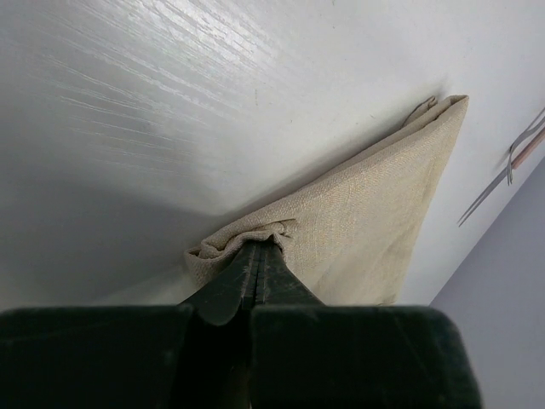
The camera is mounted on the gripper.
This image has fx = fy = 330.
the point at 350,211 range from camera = 7 inches.
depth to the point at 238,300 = 3 inches.
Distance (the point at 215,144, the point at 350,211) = 4 inches.
